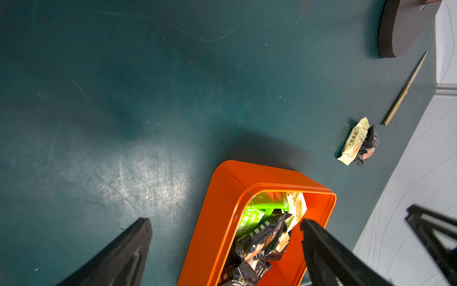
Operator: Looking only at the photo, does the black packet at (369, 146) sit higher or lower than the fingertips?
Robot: higher
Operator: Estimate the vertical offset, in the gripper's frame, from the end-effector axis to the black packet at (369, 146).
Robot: down by 78 mm
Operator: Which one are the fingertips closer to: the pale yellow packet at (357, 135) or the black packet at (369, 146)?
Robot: pale yellow packet
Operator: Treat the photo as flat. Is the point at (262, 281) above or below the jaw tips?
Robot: below
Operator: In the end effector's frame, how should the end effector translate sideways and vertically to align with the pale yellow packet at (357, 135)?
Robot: right by 252 mm, down by 45 mm
